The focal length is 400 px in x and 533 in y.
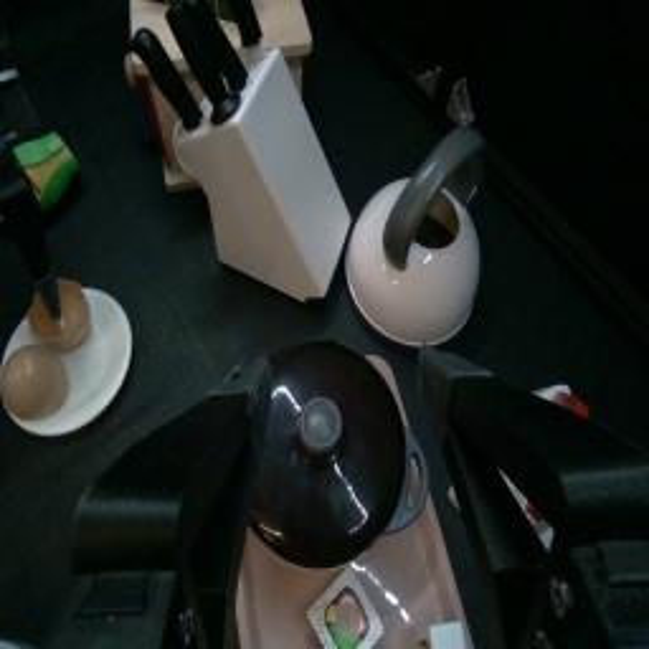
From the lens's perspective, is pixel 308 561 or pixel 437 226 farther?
pixel 437 226

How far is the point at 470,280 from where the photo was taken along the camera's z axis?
1.281 ft

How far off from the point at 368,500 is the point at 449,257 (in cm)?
20.8

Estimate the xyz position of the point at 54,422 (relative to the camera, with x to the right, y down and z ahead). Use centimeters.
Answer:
(-25.1, 6.7, 36.6)

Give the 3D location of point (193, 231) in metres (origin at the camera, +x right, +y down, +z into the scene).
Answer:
(-0.154, -0.083, 0.469)

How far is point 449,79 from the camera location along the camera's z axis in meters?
0.565

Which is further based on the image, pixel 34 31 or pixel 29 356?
pixel 34 31

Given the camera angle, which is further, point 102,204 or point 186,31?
point 102,204

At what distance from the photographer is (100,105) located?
55.1 centimetres

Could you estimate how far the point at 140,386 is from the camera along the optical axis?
0.388 m

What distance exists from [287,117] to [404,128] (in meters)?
0.253

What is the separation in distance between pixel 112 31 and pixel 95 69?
7.6cm

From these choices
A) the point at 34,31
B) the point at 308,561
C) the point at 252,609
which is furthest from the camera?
the point at 34,31

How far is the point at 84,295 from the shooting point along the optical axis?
391 millimetres

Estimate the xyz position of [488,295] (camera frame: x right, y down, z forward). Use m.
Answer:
(0.186, -0.026, 0.451)

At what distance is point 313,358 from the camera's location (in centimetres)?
26.7

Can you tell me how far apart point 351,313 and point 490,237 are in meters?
0.197

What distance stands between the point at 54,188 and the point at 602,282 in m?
0.637

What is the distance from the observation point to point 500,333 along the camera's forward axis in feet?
1.415

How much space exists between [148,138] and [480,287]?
0.449 m

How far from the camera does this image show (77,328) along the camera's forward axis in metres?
0.382

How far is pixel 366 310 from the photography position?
40.8cm

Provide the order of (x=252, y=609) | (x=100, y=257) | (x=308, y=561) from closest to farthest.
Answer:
(x=308, y=561) < (x=252, y=609) < (x=100, y=257)
